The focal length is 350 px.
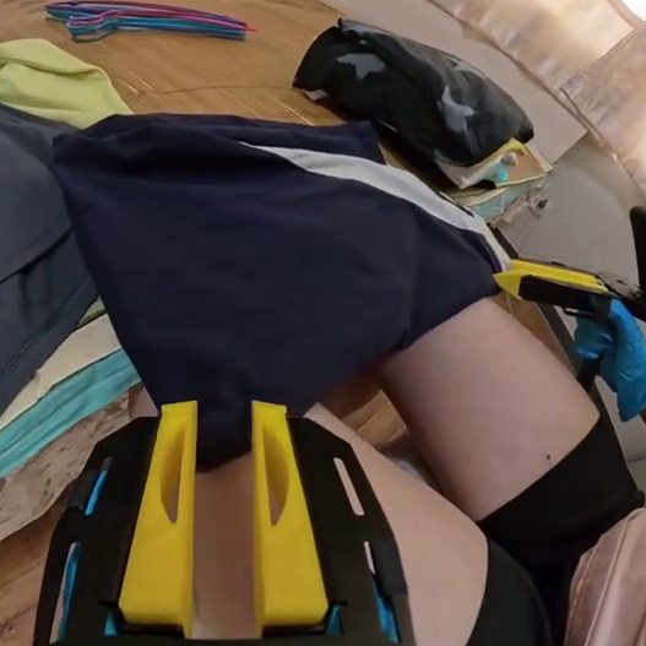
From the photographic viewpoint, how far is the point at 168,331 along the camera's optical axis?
17.7 centimetres

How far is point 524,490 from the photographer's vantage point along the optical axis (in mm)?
237

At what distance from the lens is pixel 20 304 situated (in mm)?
160

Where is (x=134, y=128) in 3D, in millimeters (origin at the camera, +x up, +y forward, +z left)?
(156, 220, 129)

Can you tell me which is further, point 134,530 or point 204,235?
point 204,235

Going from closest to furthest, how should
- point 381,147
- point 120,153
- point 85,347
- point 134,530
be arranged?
1. point 134,530
2. point 85,347
3. point 120,153
4. point 381,147

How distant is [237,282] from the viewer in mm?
216

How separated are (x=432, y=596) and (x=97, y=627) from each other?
17.7 cm

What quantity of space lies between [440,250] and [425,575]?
0.869 feet

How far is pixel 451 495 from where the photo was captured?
0.899 feet

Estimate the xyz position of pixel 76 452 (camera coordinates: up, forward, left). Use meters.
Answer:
(-0.126, 0.277, 0.254)

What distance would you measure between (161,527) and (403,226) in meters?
0.31

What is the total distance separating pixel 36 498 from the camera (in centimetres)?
23.6

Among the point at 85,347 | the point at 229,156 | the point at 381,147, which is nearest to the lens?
the point at 85,347

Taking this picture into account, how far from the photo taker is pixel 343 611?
52 mm

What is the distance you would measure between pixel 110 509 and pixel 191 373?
114 mm

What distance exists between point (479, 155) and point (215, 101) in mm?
330

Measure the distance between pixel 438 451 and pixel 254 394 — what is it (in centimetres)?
18.5

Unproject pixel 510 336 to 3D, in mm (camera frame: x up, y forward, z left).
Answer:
(-4, 303, -173)

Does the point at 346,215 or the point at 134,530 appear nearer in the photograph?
the point at 134,530

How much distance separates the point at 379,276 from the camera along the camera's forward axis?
26.9 centimetres

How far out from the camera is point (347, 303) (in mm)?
245

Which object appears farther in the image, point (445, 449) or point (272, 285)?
point (445, 449)
